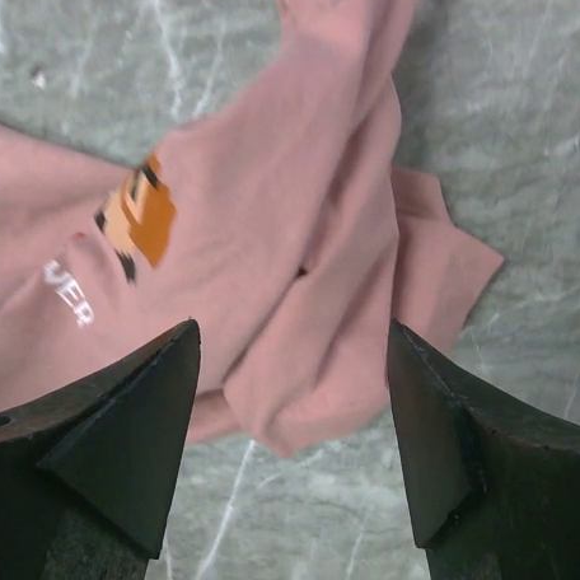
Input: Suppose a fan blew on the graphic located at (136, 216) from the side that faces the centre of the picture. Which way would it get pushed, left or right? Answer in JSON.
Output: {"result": "left"}
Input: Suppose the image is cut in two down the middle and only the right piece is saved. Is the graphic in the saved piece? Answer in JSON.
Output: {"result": "no"}
